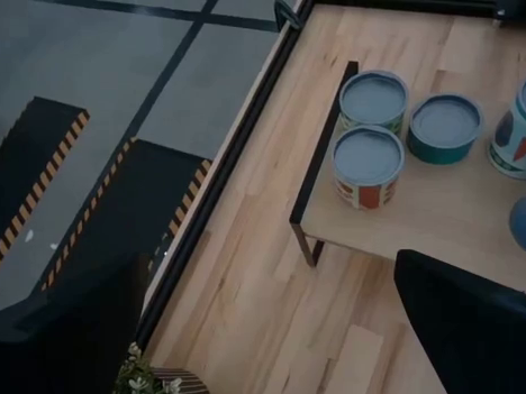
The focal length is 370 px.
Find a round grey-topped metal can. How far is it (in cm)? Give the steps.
Pixel: (374, 93)
Edge pixels: (338, 96), (406, 105)
Size in the image = √((406 − 338)² + (105 − 96)²) = 69 px
Physical size ≈ 6.5 cm
Distance = focal length × physical size ÷ size in the image = 370 × 6.5 ÷ 69 = 34.9 cm
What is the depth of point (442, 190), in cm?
35.8
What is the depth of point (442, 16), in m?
0.61
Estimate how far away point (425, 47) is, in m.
0.60
